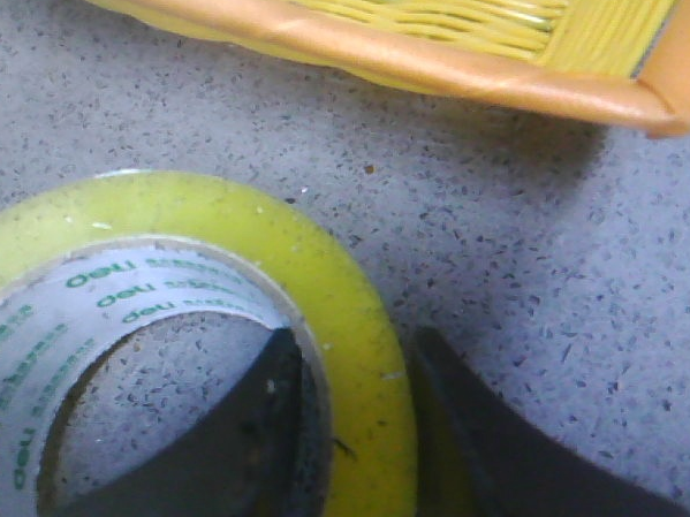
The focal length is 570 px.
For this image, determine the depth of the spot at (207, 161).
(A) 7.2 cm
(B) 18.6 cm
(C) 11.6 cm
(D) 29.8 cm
(B)

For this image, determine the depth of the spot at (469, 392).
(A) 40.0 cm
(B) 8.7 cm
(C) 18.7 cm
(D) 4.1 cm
(B)

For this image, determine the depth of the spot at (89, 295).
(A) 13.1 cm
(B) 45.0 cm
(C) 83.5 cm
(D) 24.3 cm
(A)

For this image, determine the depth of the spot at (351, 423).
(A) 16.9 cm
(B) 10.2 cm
(B)

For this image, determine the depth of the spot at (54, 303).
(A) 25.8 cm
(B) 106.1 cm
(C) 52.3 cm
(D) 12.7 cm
(D)

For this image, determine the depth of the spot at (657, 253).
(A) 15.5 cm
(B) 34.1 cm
(A)

